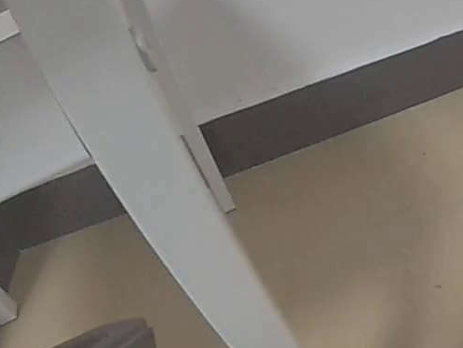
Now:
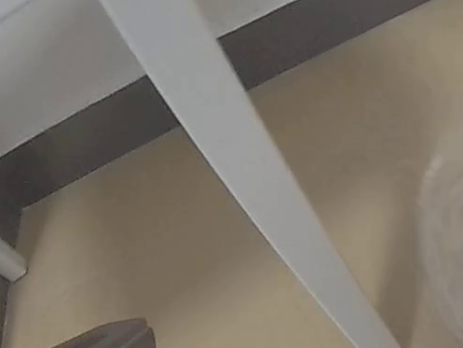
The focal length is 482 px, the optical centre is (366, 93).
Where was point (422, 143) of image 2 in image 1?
[425, 247]
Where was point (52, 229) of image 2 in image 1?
[47, 277]
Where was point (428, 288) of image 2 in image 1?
out of view
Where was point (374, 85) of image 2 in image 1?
[384, 178]
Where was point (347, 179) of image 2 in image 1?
[346, 276]
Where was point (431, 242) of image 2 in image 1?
out of view
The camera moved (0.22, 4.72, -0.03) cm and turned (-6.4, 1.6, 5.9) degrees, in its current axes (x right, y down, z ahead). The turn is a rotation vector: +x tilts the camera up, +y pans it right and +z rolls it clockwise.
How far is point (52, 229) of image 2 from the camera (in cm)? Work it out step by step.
Match in image 1: (47, 277)
Lens distortion: too large to triangulate
Depth by eye ≈ 56.5 cm
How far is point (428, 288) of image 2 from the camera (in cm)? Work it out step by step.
Match in image 1: out of view, so can't triangulate
Depth by eye ≈ 38.9 cm
